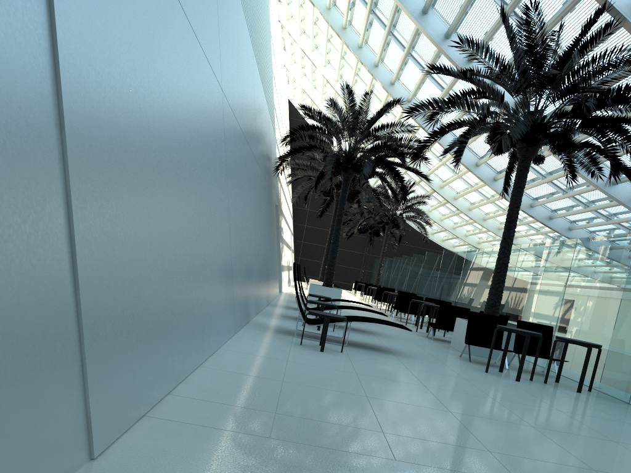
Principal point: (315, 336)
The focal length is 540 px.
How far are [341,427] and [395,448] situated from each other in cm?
46

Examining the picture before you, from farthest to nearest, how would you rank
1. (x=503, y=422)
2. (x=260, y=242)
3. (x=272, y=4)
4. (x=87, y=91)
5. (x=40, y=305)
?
(x=272, y=4)
(x=260, y=242)
(x=503, y=422)
(x=87, y=91)
(x=40, y=305)

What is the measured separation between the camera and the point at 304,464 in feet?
10.1

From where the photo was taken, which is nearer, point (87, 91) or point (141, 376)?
point (87, 91)

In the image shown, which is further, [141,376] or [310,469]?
[141,376]

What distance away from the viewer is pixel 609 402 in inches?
308

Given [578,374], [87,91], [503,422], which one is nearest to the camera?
[87,91]

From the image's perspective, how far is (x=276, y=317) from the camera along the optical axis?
36.0ft

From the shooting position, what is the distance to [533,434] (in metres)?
4.89

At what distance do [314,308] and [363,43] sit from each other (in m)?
15.1

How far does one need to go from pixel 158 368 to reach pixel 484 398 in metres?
4.00

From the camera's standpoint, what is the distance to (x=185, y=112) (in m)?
4.87

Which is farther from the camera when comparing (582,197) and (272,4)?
(272,4)

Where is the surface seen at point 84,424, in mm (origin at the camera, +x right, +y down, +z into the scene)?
(-1095, 419, 2548)

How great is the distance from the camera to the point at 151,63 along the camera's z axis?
12.5 ft

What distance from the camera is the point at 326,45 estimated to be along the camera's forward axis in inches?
976

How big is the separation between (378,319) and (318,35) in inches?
871

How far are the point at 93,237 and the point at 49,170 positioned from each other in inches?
17.8

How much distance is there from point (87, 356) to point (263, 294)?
991 cm

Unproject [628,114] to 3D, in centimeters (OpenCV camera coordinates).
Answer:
(752, -532, 1289)

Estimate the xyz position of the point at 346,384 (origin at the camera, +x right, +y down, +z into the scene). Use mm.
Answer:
(314, 497, 5539)

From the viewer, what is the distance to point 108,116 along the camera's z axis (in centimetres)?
295

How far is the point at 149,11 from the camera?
12.5ft
